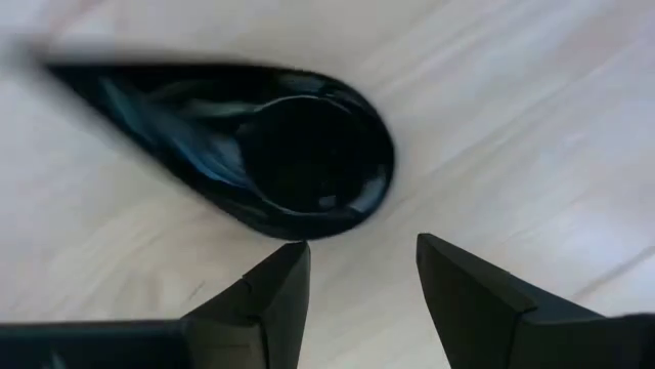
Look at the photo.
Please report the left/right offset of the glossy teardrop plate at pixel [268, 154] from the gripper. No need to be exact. For the glossy teardrop plate at pixel [268, 154]: 3 cm to the left.
